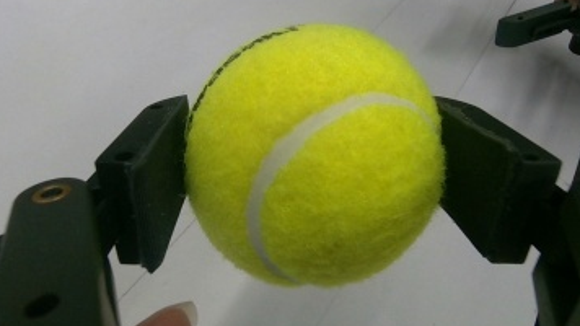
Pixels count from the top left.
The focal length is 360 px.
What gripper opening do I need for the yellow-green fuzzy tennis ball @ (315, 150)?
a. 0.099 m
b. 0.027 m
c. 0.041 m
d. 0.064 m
d
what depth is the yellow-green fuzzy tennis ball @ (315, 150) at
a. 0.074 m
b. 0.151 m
a
